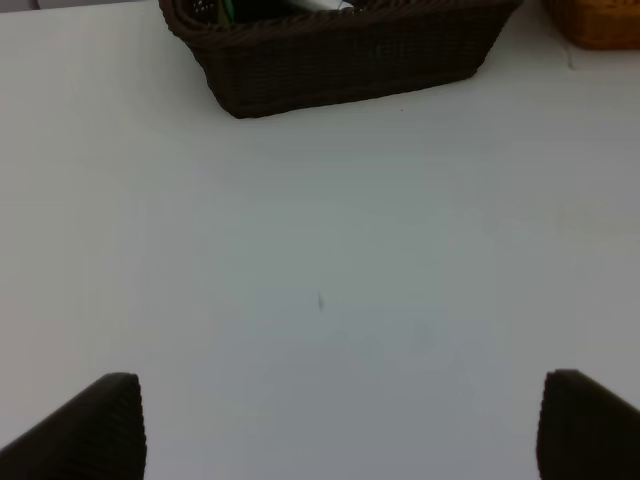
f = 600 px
In this wrist-cam shot, is the dark brown basket @ (350,60) right of the fingers?
yes
